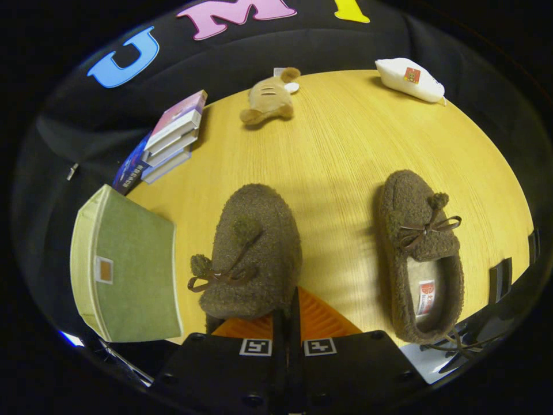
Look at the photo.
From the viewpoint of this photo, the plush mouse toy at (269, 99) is 347 millimetres away.
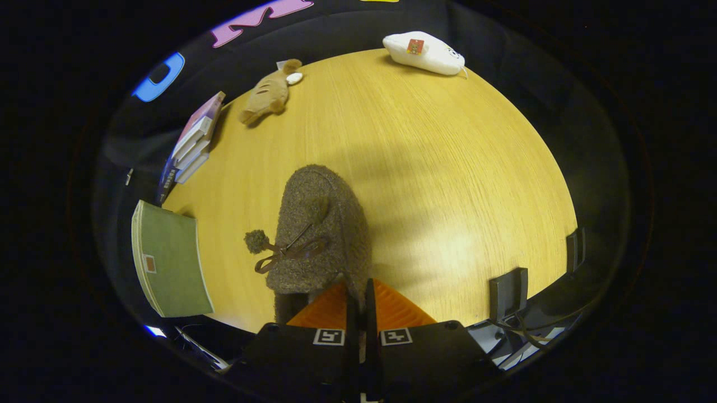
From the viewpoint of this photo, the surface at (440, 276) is 193 millimetres away.
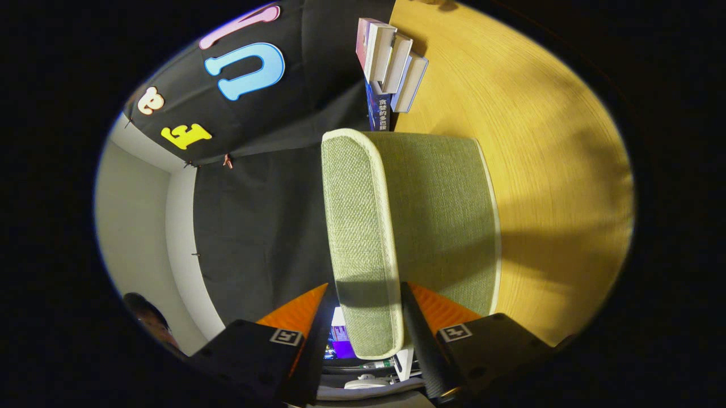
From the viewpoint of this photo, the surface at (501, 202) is 168 millimetres away.
